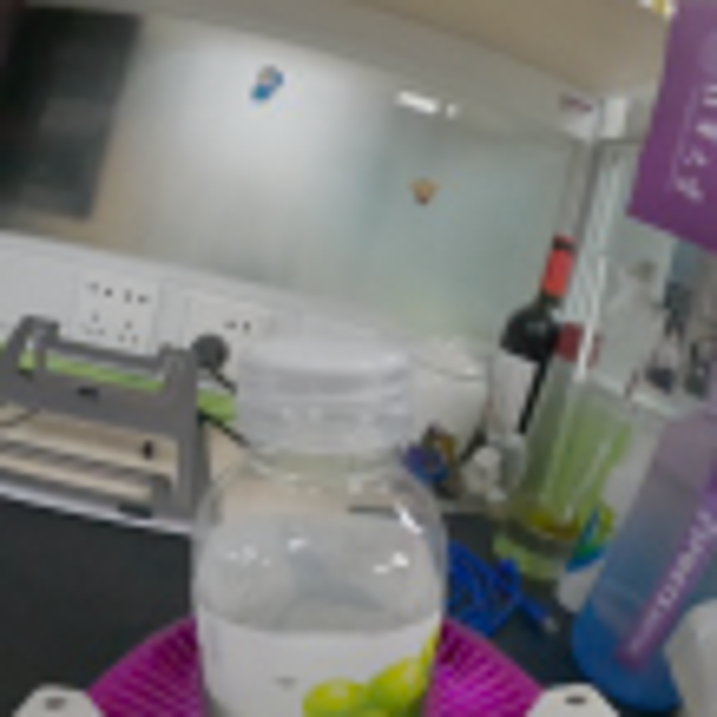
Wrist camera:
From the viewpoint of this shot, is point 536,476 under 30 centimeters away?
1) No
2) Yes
1
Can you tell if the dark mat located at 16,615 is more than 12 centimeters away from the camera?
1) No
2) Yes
2
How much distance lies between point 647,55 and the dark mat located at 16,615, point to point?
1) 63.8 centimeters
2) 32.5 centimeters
1
